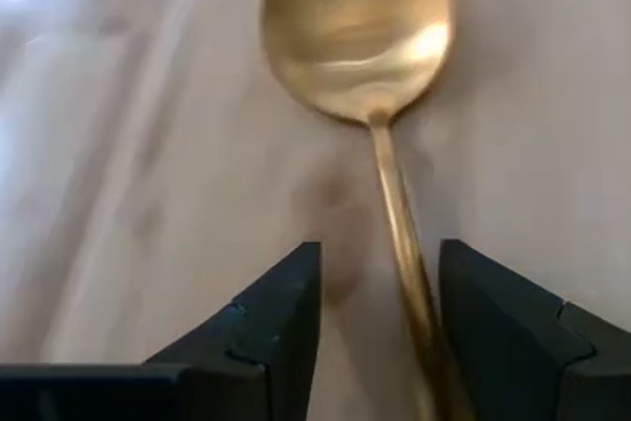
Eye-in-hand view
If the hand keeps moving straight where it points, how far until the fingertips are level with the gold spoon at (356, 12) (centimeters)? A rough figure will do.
The forward distance from the fingertips along the gripper's axis to the gold spoon at (356, 12) is 1 centimeter.
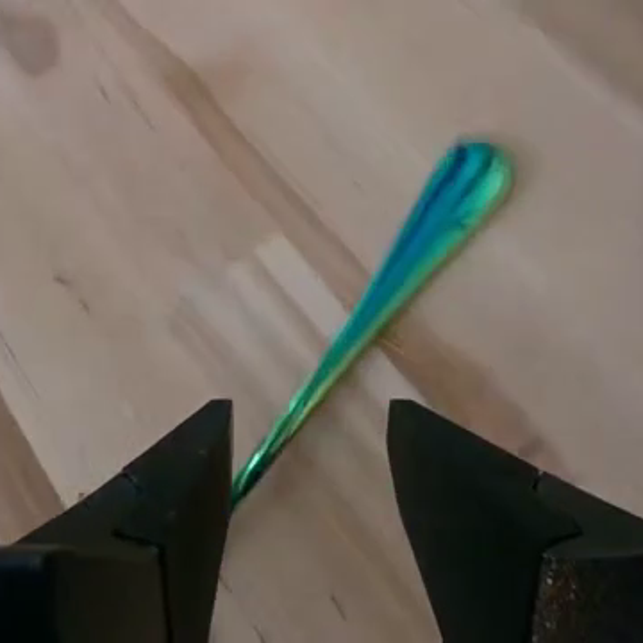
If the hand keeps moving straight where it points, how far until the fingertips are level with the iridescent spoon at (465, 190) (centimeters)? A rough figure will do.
The forward distance from the fingertips along the gripper's axis to the iridescent spoon at (465, 190) is 6 centimeters.
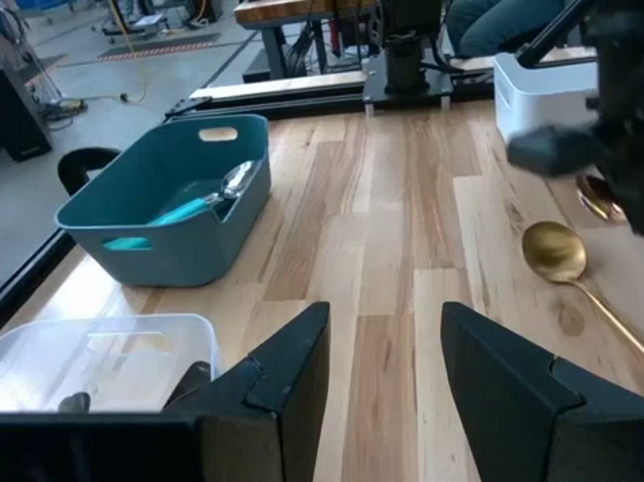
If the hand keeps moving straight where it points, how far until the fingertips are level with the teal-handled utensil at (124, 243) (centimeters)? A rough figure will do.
The forward distance from the fingertips along the gripper's axis to the teal-handled utensil at (124, 243) is 24 centimeters.
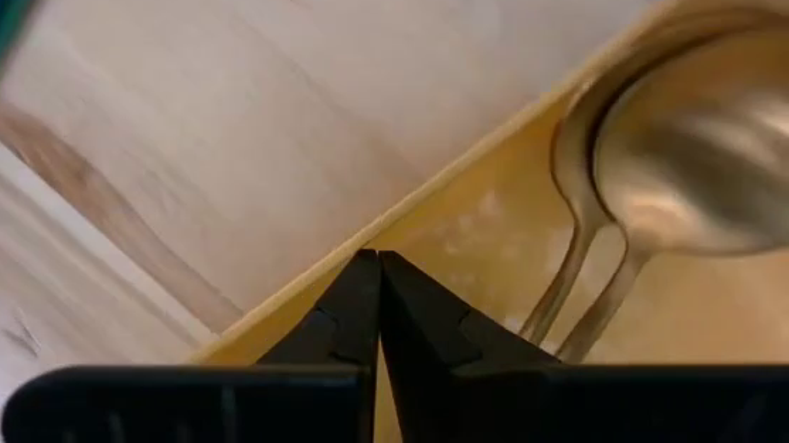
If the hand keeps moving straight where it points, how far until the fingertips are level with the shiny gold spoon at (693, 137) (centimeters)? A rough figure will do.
The forward distance from the fingertips along the gripper's axis to the shiny gold spoon at (693, 137) is 3 centimeters.
